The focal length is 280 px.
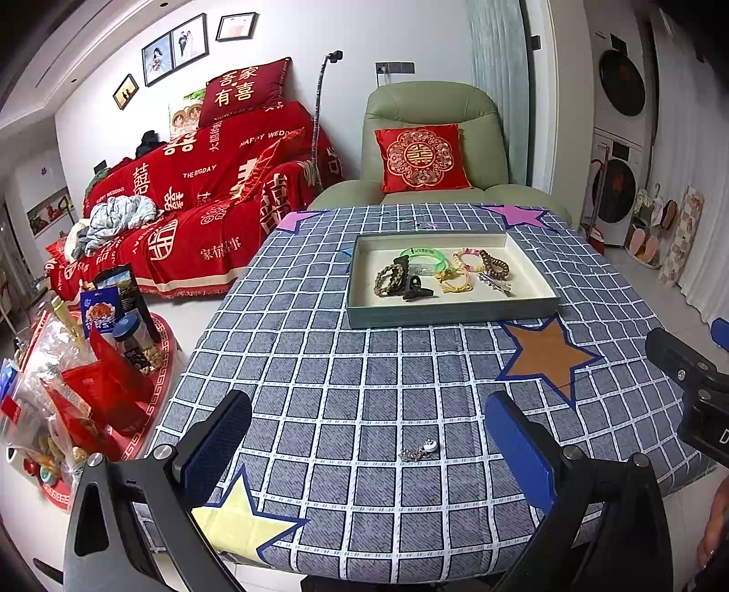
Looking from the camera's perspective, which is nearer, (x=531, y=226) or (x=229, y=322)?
(x=229, y=322)

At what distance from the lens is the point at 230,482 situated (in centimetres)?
20.7

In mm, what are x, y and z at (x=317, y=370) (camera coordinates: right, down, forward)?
(-57, 67, 311)

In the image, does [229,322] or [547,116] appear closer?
[229,322]

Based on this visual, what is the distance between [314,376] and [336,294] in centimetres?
15.2

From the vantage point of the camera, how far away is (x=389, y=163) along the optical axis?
1.172m

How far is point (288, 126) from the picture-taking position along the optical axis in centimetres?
140.2

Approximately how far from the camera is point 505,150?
1.217 m

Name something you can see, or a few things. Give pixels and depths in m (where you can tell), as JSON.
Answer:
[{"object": "checked tablecloth", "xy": [318, 364], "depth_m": 0.317}, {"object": "pastel bead bracelet", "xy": [465, 258]}, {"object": "grey-green tray", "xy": [450, 313], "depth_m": 0.336}, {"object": "dark bead bracelet", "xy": [387, 279]}, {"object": "green bangle", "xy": [422, 257]}, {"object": "brown bead bracelet", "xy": [496, 265]}]

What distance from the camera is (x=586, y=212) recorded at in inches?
49.57

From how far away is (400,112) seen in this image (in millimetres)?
1210

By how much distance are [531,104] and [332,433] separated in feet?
5.591

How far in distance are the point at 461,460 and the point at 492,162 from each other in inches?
56.51

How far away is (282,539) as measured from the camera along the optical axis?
0.545 ft

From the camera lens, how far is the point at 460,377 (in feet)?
0.936

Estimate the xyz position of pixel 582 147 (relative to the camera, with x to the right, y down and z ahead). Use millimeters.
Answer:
(1102, -847, 939)

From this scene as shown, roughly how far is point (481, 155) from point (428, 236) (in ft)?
3.446

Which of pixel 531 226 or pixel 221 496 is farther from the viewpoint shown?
pixel 531 226
